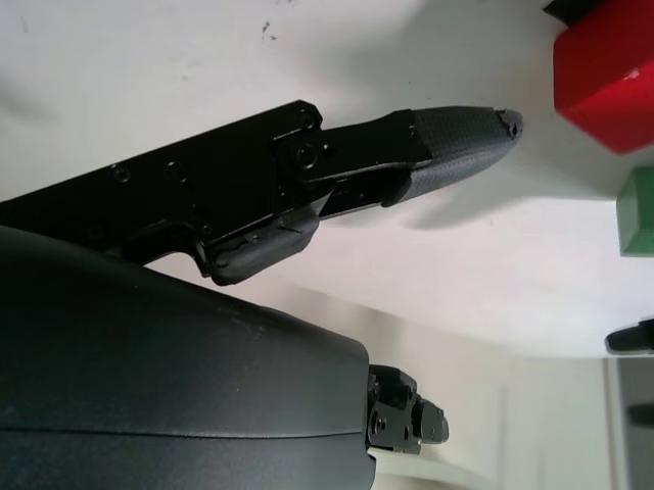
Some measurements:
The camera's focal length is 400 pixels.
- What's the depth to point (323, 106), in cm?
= 24.7
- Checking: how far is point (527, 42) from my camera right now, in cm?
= 19.0
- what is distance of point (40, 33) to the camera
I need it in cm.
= 23.6
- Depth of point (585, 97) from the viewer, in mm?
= 161
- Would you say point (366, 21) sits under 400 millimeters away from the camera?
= yes
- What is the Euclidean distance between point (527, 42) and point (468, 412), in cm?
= 62.0
